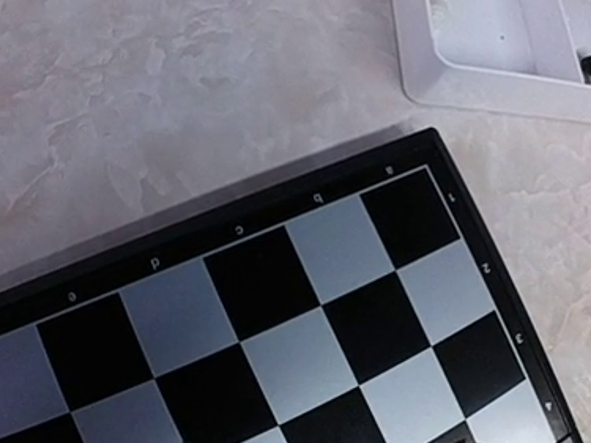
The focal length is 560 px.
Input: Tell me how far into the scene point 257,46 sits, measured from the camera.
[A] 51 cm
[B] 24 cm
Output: [B]
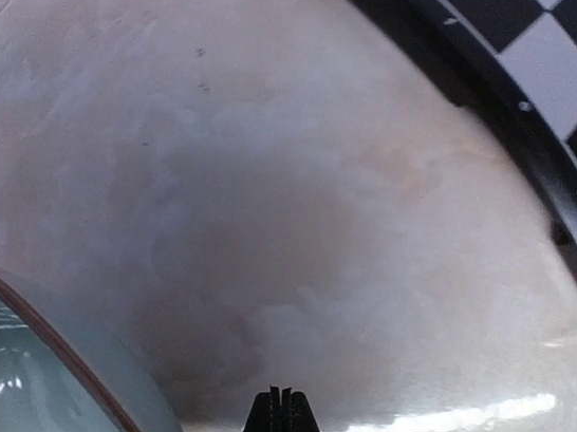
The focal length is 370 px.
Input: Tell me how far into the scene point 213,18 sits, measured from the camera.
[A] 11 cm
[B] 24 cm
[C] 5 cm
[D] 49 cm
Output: [A]
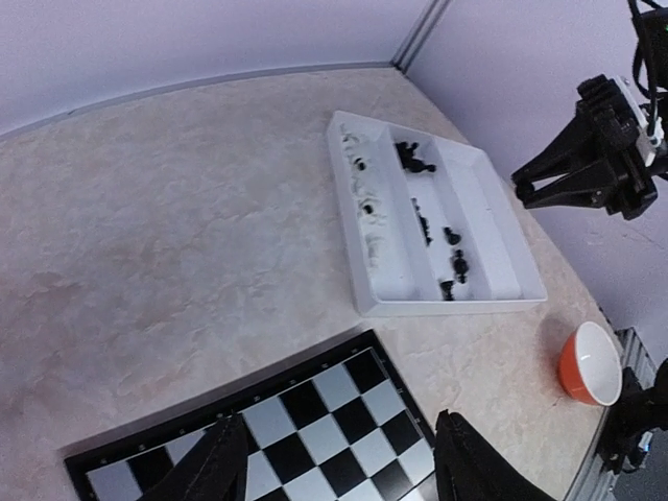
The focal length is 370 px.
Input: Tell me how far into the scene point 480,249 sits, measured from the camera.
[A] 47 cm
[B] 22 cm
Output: [A]
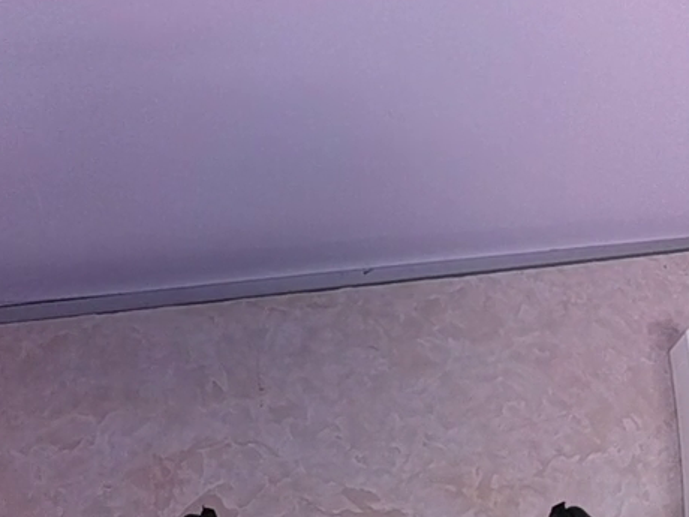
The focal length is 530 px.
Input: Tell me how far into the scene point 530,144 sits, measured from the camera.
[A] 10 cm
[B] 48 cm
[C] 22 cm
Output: [B]
